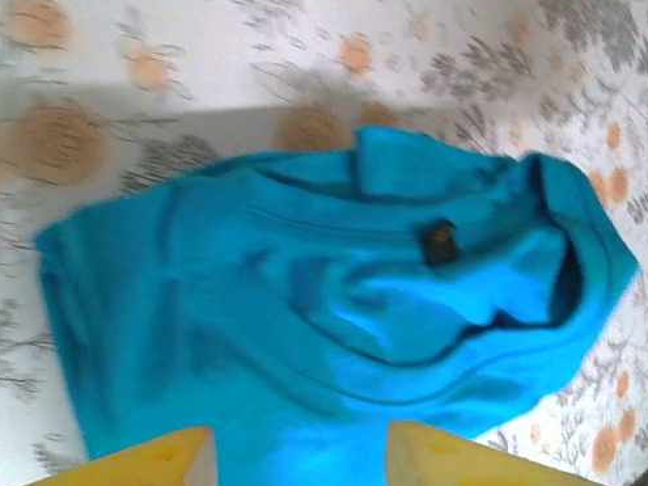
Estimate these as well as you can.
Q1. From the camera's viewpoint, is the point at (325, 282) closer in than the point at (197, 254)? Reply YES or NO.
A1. NO.

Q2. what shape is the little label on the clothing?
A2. it looks roughly rectangular.

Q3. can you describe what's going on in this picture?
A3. a blue garment lies folded and a bit rumpled on a light cloth printed with flowers and leaves. two yellow gripper fingers poke in from the bottom edge. the picture is a little blurry.

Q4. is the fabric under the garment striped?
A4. no, it has a floral pattern

